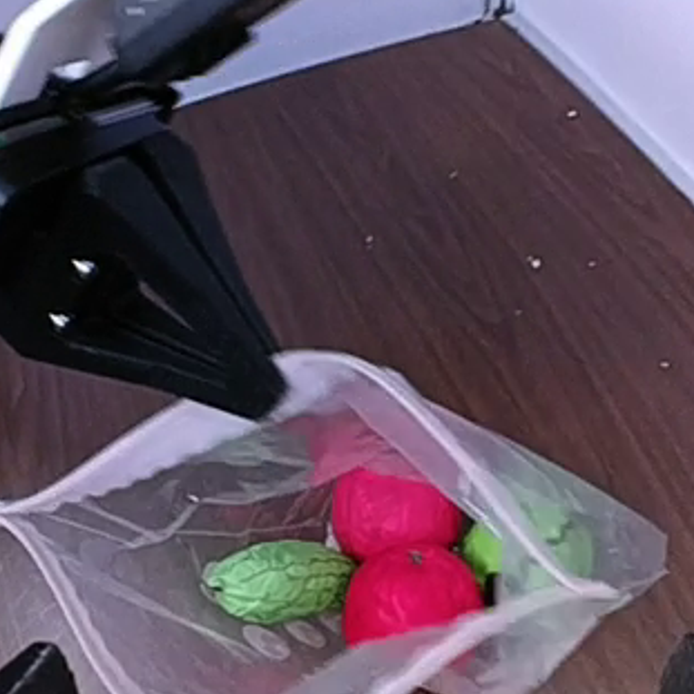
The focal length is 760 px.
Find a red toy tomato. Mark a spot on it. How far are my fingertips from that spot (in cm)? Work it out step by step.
Where the fingertips would meet: pixel (373, 693), depth ≈ 9.2 cm
Red toy tomato: pixel (418, 588), depth ≈ 36.7 cm
Ahead = object depth - fingertip depth = 36.7 - 9.2 = 27.5 cm
Right of the fingertips ≈ 2.8 cm
Down from the fingertips ≈ 9.9 cm
Straight-line distance = sqrt(ahead^2 + right^2 + down^2) = sqrt(27.5^2 + 2.8^2 + 9.9^2) = 29.4 cm
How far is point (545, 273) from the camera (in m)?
0.61
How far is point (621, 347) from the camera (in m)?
0.56
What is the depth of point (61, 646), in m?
0.43
